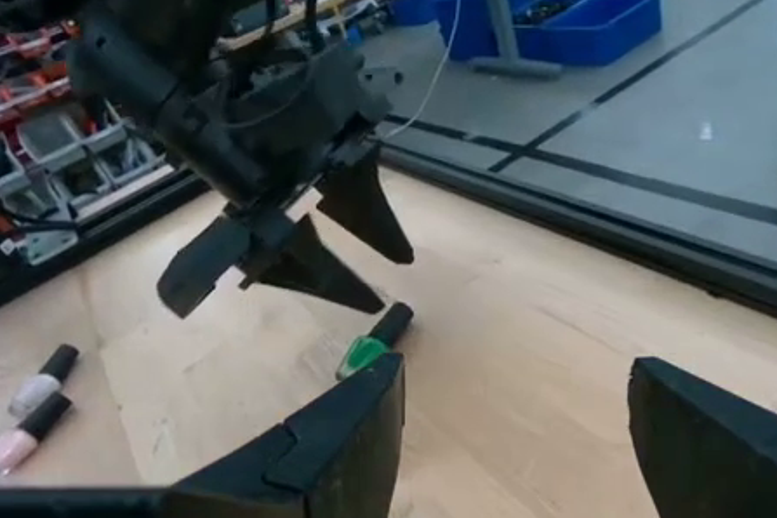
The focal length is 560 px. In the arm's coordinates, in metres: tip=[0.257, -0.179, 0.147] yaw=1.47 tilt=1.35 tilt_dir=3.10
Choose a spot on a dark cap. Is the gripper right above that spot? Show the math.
Dark cap: at (40, 423)
Going straight down, the gripper lands: below the picture
Error right in the picture ≈ -0.347 m
Error up in the picture ≈ 0.183 m
Picture right, in the arm's axes = (cos(yaw), sin(yaw)) = (cos(1.47), sin(1.47)) = (0.101, 0.995)
Picture up, in the arm's axes = (-sin(yaw), cos(yaw)) = (-0.995, 0.101)
Move = error right · picture right + error up · picture up = -0.347 · (0.101, 0.995) + 0.183 · (-0.995, 0.101) = (-0.217, -0.327) m
New position = tip + move = (0.257, -0.179) + (-0.217, -0.327) = (0.040, -0.506) m
Length of the move = √((-0.217)² + (-0.327)²) = 0.392 m
Lined up (within 0.02 m)? 0.392 ≥ 0.02, so no
